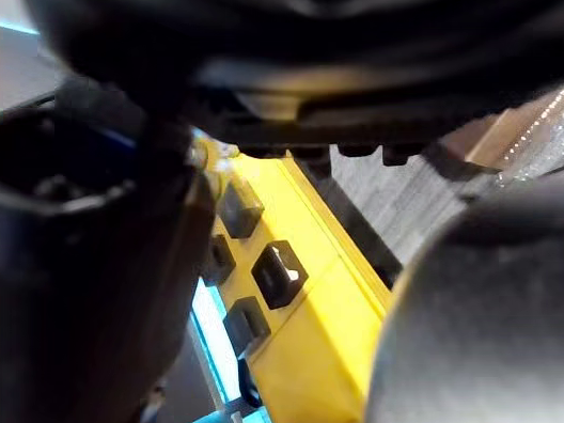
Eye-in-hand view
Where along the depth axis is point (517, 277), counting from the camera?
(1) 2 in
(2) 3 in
(2) 3 in
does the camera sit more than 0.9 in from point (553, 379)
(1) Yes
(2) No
(1) Yes
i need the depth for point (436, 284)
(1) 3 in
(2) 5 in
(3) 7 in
(1) 3 in
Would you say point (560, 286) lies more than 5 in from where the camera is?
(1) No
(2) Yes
(1) No
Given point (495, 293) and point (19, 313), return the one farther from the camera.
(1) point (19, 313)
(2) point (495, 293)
(2) point (495, 293)
